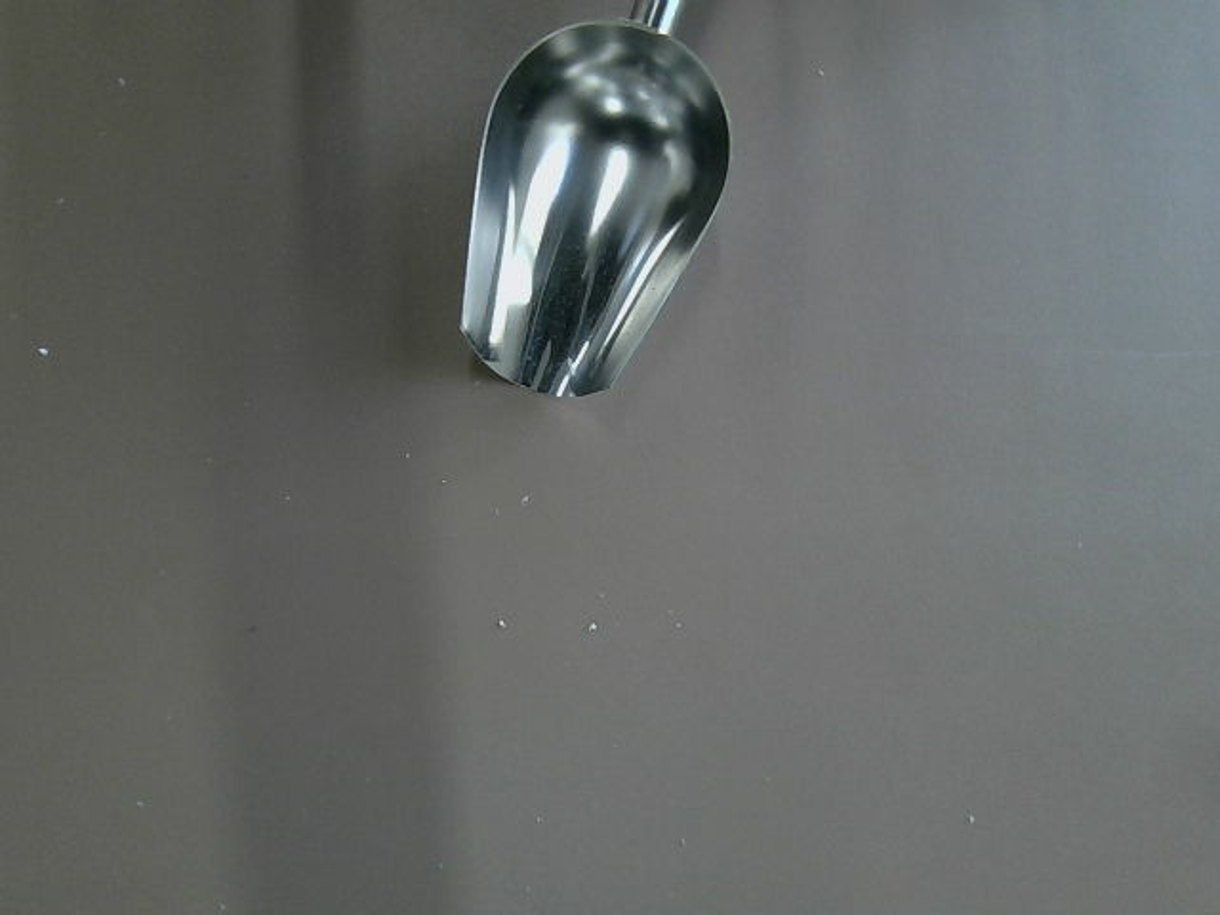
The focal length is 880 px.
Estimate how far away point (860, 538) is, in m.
0.391
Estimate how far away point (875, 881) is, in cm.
39.4
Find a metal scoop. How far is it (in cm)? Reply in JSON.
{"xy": [593, 229], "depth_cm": 35.8}
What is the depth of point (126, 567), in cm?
37.5
